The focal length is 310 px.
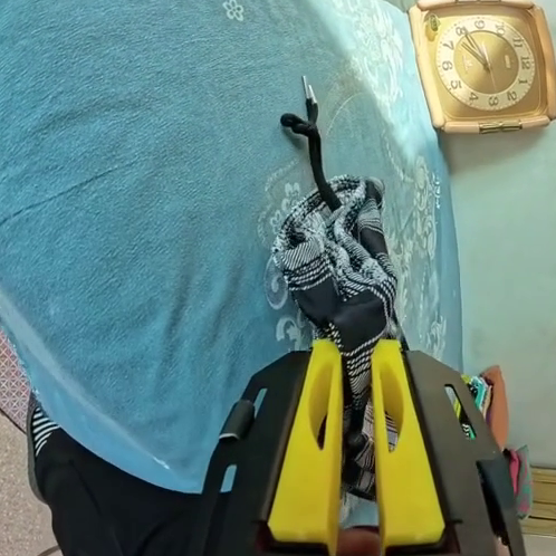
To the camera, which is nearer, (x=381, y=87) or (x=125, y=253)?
(x=125, y=253)

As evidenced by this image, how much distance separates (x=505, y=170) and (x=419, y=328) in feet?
2.615

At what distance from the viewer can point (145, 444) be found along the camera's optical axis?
0.245m

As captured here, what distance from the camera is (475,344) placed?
4.649 ft

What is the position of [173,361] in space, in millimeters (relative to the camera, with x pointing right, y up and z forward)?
(-81, -59, 233)

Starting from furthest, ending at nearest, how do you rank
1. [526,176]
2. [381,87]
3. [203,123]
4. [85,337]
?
[526,176] → [381,87] → [203,123] → [85,337]

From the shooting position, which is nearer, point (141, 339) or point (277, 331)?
point (141, 339)

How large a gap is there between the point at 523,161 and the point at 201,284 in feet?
4.148

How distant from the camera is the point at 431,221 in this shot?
0.879m

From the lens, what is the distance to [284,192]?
0.343m

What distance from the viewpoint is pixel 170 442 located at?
246 mm

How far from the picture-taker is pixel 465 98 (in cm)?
87.9

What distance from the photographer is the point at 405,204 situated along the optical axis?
681 millimetres

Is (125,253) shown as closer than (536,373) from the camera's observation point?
Yes

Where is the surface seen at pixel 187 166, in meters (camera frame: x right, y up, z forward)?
(-0.073, 0.088, 0.246)

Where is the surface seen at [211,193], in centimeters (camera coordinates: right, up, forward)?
(-5.6, 7.0, 26.6)

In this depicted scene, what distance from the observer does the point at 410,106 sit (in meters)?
0.751

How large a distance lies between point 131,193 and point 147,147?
37mm

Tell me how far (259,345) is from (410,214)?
570mm

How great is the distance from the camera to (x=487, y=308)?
1.294 m

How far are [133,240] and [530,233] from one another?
4.569ft

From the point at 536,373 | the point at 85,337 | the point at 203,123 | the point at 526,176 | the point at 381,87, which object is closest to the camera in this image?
the point at 85,337

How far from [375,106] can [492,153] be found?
766mm
